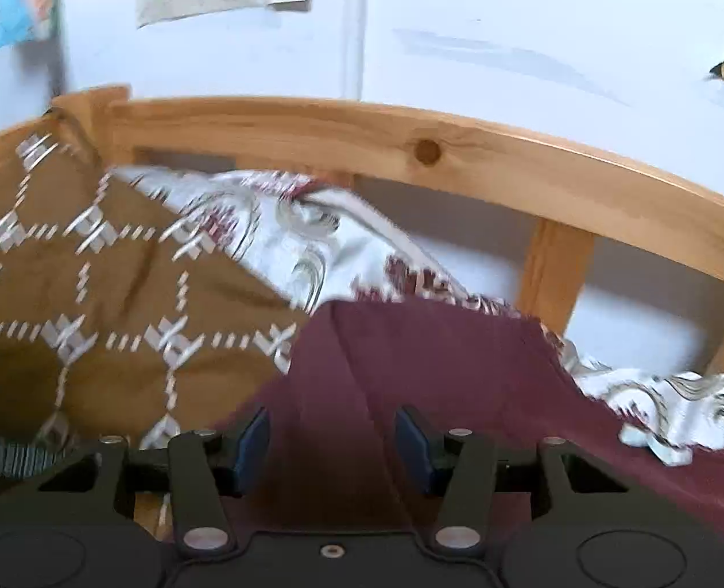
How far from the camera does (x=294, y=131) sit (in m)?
0.346

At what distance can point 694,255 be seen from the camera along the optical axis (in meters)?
0.245

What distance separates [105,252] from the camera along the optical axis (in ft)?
0.875

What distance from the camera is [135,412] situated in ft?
0.774

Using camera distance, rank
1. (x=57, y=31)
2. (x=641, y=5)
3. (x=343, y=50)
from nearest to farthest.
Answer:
(x=641, y=5) → (x=343, y=50) → (x=57, y=31)

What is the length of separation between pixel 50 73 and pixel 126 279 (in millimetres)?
578

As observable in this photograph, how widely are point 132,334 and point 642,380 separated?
0.355m

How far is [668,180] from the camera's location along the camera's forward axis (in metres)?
0.235

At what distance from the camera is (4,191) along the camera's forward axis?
0.807ft

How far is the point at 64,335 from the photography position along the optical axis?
23.5cm

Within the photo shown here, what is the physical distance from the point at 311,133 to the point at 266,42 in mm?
142

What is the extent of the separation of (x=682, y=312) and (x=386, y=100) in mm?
323

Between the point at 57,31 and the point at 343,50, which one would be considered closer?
the point at 343,50

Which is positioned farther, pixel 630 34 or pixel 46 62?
pixel 46 62

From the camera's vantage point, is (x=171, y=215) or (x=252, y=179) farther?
(x=252, y=179)

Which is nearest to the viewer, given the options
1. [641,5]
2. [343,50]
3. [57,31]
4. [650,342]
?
[641,5]

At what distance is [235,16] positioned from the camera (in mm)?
375

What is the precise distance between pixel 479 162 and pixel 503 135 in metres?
0.028

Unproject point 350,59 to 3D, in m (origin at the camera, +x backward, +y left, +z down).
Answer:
(-0.361, 0.008, -0.221)

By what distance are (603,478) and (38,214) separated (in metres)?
0.356

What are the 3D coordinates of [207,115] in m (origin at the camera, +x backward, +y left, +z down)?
(-0.373, 0.148, -0.177)

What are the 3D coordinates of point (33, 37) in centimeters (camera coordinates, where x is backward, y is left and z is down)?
(-40.6, 47.7, -39.4)

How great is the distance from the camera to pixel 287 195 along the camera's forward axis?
342 millimetres
